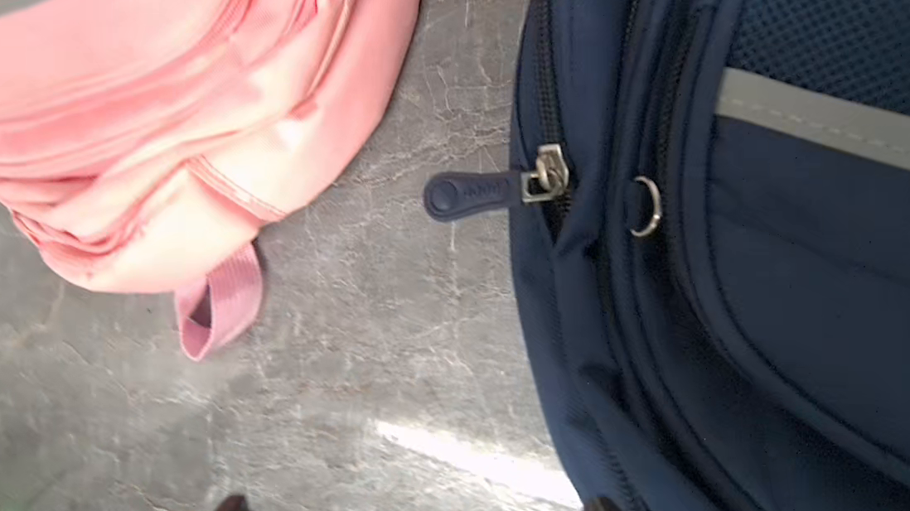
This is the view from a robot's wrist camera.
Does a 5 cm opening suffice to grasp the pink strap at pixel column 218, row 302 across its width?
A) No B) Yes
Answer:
B
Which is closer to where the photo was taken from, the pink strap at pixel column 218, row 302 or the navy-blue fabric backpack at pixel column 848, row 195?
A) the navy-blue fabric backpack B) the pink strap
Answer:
A
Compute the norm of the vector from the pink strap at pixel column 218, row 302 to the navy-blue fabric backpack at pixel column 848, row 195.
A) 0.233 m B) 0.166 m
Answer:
A
